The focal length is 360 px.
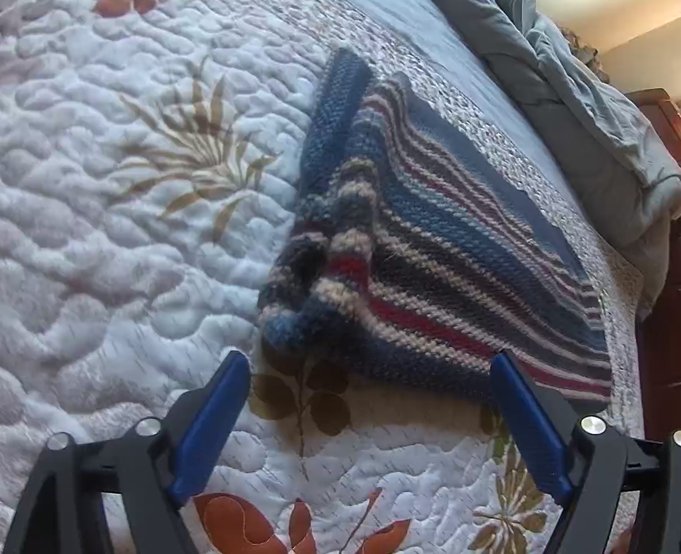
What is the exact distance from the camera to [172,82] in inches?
5.98

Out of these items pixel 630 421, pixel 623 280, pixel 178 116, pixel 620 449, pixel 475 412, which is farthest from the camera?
pixel 623 280

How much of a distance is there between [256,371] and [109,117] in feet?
0.432

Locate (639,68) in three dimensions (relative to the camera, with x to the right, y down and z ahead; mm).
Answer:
(1644, -1149, 1170)

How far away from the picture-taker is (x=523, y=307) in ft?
0.844

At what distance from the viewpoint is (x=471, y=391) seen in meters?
0.201

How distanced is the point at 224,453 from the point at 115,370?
0.051 metres

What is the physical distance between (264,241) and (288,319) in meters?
0.050

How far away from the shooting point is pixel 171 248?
133mm

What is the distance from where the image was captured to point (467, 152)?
1.040 feet

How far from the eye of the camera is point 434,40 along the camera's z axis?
498 millimetres

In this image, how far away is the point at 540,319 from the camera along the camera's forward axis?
28.0 centimetres

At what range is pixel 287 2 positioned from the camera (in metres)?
0.259

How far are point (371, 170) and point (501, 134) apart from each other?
18.34 inches

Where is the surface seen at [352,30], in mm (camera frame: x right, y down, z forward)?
(8, -272, 325)

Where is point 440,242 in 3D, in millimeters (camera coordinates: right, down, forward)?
(59, -20, 204)

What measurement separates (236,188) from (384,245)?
80 millimetres

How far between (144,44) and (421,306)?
0.709 feet

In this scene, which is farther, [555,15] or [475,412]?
[555,15]

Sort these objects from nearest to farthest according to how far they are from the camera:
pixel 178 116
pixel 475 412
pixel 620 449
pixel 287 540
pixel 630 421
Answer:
pixel 620 449, pixel 287 540, pixel 178 116, pixel 475 412, pixel 630 421

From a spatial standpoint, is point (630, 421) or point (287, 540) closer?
point (287, 540)

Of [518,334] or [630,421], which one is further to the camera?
[630,421]

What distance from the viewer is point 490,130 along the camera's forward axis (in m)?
0.478
